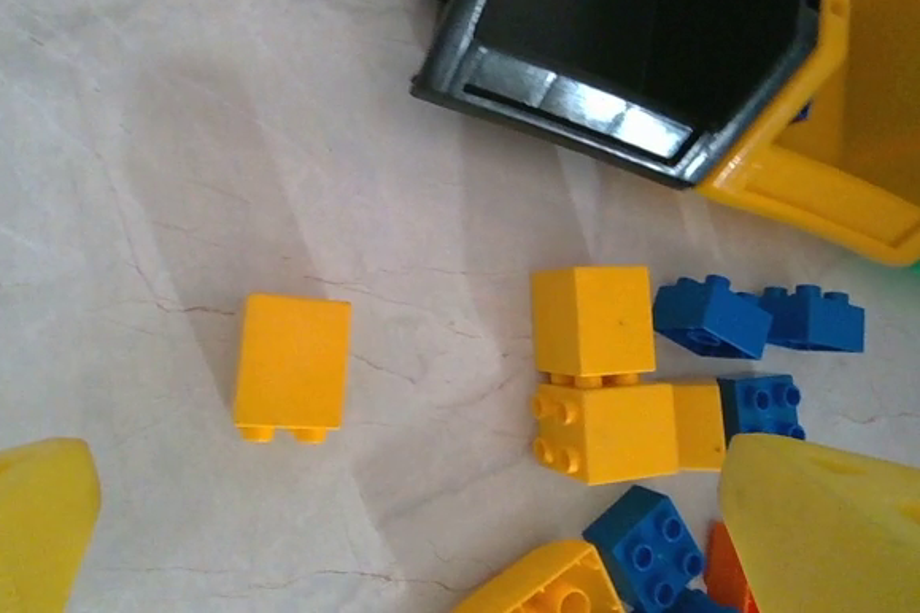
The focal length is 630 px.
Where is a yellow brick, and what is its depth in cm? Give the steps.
Pixel: (293, 367)
Opposite edges: (286, 430), (298, 297)
Span in the image = √((298 - 286)² + (430 - 297)²) = 134 px
Actual span ≈ 3.9 cm
Depth = focal length · actual span / span in the image = 630 · 3.9 / 134 = 18.3 cm
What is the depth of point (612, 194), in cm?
26.7
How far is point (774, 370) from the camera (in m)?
0.283
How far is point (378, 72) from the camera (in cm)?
24.0
